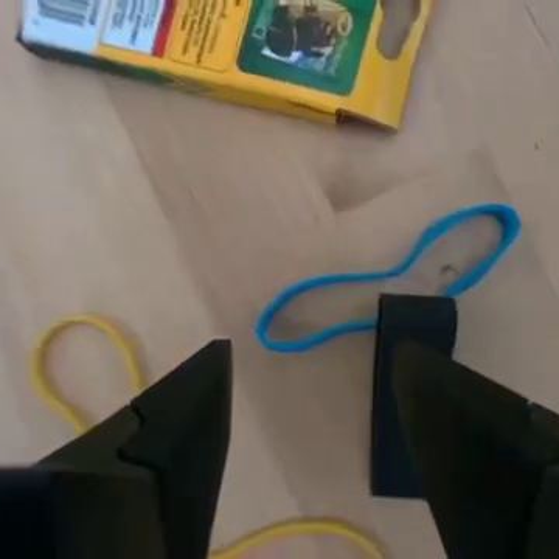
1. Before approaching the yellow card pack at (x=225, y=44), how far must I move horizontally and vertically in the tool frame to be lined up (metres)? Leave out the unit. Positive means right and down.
[-0.023, -0.067]
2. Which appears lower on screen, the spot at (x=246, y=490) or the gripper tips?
the spot at (x=246, y=490)
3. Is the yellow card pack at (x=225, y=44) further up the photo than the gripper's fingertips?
yes
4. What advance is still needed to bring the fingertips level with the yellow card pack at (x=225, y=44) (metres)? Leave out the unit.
0.061
